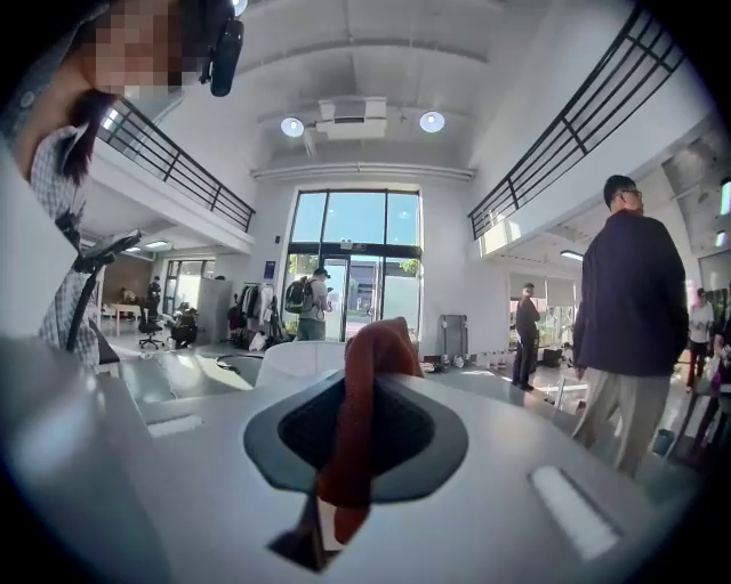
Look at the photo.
Input: Report the depth value at the surface at <481, 290>.
Output: Maybe 11.1 ft.
Input: Between the surface at <442, 200> and the surface at <484, 163>, which is at greater depth?
Output: That's the surface at <442, 200>.
Input: How far off is the surface at <481, 290> from the surface at <442, 200>?
Output: roughly 7.7 ft
Input: Is it the surface at <395, 226> or the surface at <369, 418> that's closer to the camera?
Output: That would be the surface at <369, 418>.
Input: Say the depth of the surface at <230, 153>.
Output: Estimated at 9.2 ft.
Input: Can you tell how far the surface at <466, 340> is from the camera?
Output: It's 10.6 ft away.
